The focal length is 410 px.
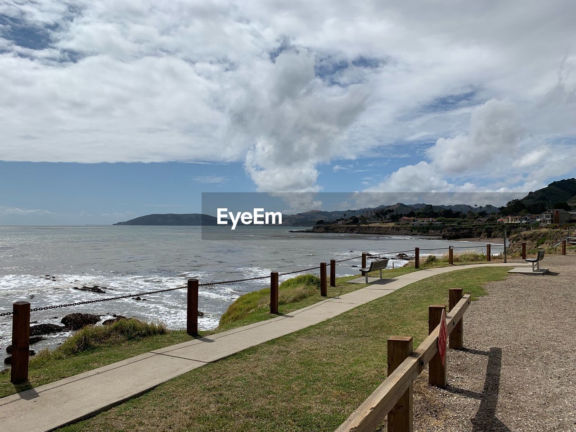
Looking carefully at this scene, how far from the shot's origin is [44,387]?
4664 millimetres

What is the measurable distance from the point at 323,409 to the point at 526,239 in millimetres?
59753

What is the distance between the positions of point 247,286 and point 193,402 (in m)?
16.0

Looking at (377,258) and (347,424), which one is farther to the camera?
(377,258)

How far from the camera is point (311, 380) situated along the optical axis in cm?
475

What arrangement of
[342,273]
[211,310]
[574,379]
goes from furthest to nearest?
1. [342,273]
2. [211,310]
3. [574,379]

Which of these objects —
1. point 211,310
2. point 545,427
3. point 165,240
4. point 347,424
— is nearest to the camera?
point 347,424

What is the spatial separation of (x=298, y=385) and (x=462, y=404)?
5.56 feet

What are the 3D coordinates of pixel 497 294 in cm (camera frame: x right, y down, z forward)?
(521, 194, 1030)

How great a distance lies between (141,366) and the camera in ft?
17.5

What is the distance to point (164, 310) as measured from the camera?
14797 millimetres

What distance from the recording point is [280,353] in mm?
5840

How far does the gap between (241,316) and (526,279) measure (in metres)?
8.70

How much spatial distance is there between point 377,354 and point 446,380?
125 cm

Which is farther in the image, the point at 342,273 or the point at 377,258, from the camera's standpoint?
the point at 377,258

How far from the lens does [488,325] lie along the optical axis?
7.31m

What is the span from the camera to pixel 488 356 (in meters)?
5.64

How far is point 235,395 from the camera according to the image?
14.2 feet

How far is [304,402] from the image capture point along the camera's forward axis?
414 cm

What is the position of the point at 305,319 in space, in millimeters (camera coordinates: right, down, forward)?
(346, 2065, 8289)

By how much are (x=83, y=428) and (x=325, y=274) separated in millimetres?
8190

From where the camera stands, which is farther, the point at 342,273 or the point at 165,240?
the point at 165,240

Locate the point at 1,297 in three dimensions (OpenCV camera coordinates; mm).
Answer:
(-12860, 3647, 18609)
